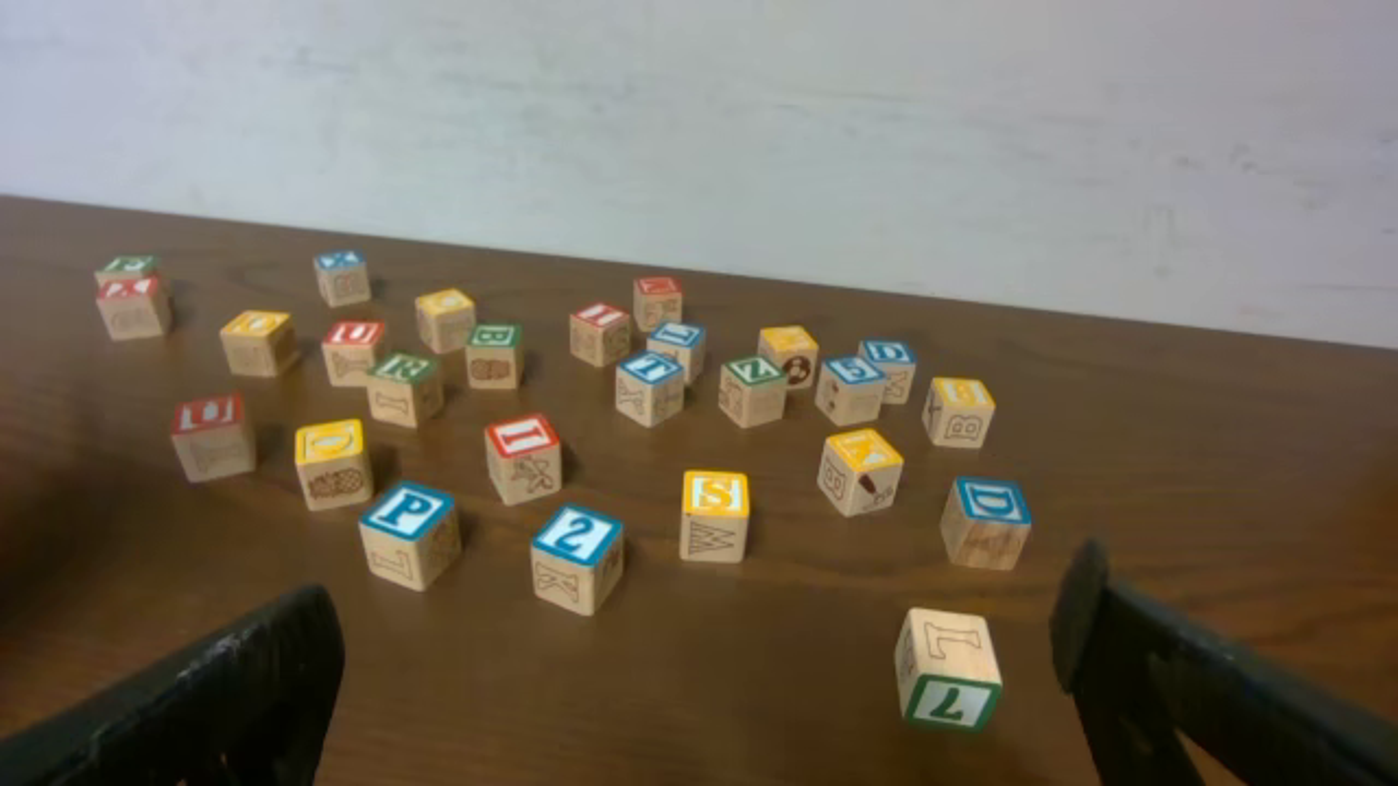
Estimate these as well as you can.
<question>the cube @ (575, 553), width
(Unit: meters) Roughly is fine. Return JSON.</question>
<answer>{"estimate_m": 0.04}</answer>
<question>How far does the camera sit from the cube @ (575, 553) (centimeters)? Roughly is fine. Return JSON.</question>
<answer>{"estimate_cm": 29}</answer>
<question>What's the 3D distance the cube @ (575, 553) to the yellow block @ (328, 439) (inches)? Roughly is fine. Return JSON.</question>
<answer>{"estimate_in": 6}</answer>
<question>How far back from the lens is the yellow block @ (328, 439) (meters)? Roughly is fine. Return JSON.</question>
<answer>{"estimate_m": 0.34}</answer>
